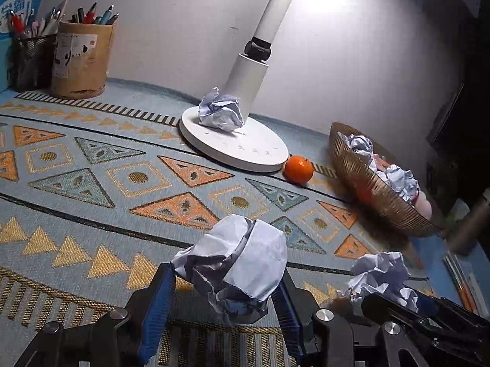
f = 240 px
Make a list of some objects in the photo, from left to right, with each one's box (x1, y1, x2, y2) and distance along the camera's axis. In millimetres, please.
1. wooden pen holder: [50, 22, 115, 99], 238 mm
2. small orange fruit: [283, 156, 314, 184], 283 mm
3. woven gold basket: [329, 122, 439, 237], 257 mm

